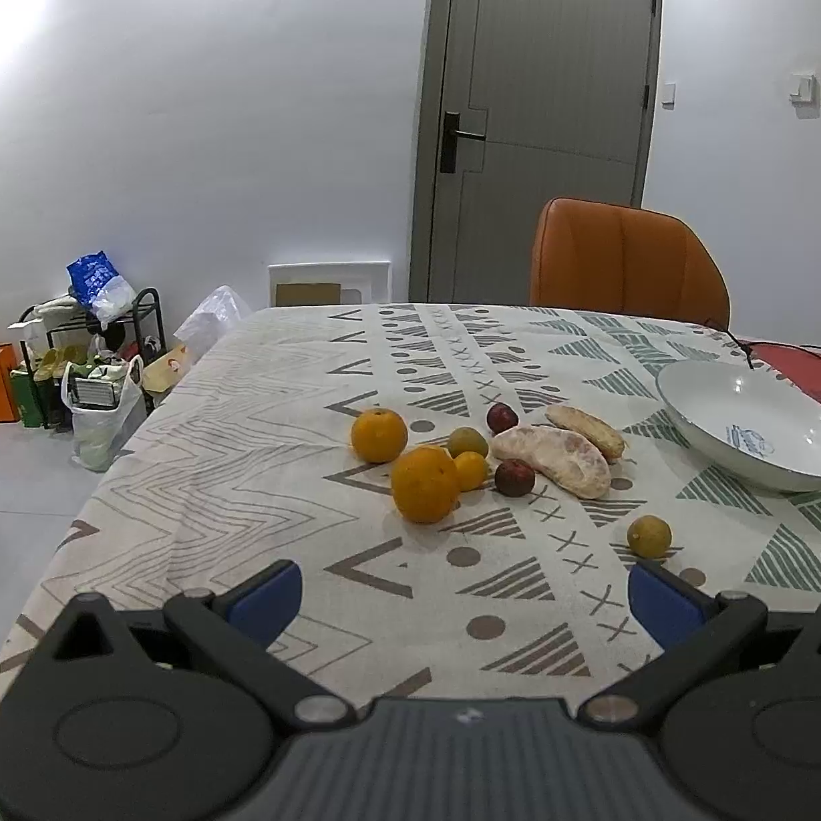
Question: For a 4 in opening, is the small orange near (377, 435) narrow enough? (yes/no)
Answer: yes

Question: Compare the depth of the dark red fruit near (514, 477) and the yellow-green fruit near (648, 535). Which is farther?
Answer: the dark red fruit

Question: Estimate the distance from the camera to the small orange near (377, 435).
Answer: 12.6 in

